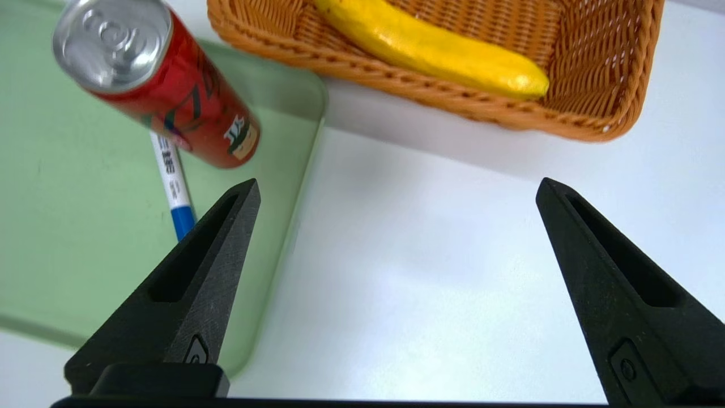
The red drink can at (192,102) and the surface at (549,99) are 273 millimetres apart.
The estimated distance from the surface at (34,276) to the surface at (45,170) is 88 millimetres.
In this image, the depth of the red drink can at (192,102) is roughly 199 millimetres.
The surface at (34,276) sits 292 millimetres from the camera.
Seen from the camera, the surface at (549,99) lies at a depth of 307 millimetres.
The surface at (359,363) and the surface at (165,199) are 208 millimetres apart.
From the viewpoint of this photo, the surface at (165,199) is 304 millimetres away.
From the look of it, the surface at (162,42) is 167 millimetres from the camera.
